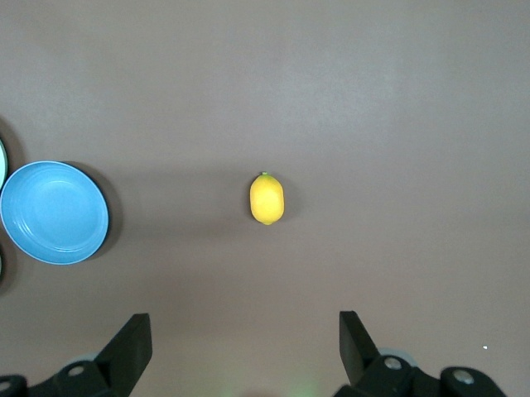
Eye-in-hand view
What gripper opening do I need for the lemon? Answer in millimeters. Roughly is fine.
around 60 mm
Estimate the physical length of the lemon from the picture. Answer in millimeters. Roughly is fine.
around 92 mm
Camera distance of the blue plate? Answer in millimeters. Roughly is fine.
around 600 mm
Estimate the camera's range to the lemon. Answer in millimeters. Roughly is fine.
around 541 mm
